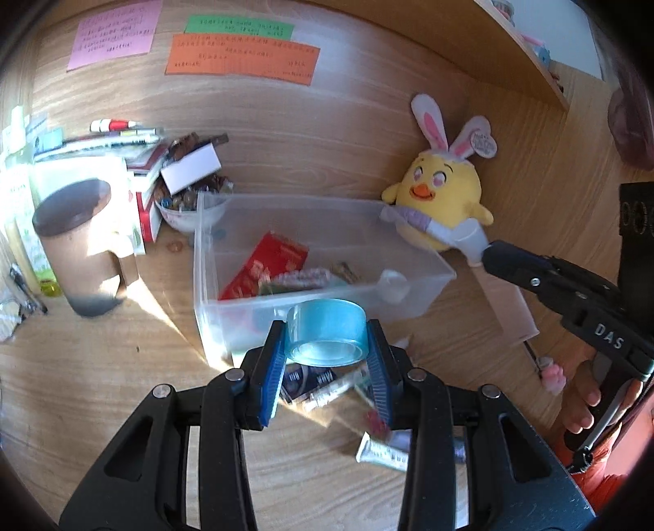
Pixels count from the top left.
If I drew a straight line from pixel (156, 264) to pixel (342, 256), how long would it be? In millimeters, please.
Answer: 245 mm.
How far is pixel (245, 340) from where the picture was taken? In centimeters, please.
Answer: 18.7 cm.
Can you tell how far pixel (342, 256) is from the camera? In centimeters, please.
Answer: 34.9 cm.
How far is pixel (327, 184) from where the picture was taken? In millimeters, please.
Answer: 420 mm.
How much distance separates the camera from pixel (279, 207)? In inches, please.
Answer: 11.5 in.
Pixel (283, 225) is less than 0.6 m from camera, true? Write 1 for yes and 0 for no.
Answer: 1
